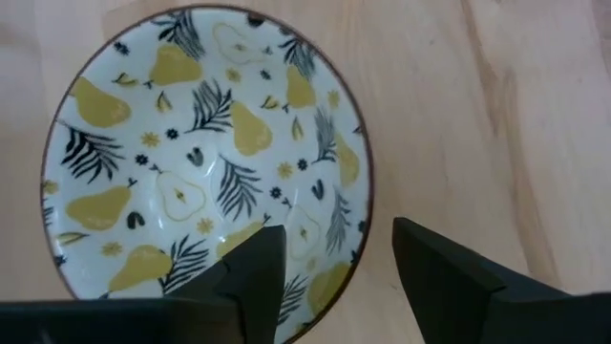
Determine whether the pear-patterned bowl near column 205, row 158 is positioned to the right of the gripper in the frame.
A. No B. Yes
A
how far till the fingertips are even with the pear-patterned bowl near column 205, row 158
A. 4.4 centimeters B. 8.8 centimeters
A
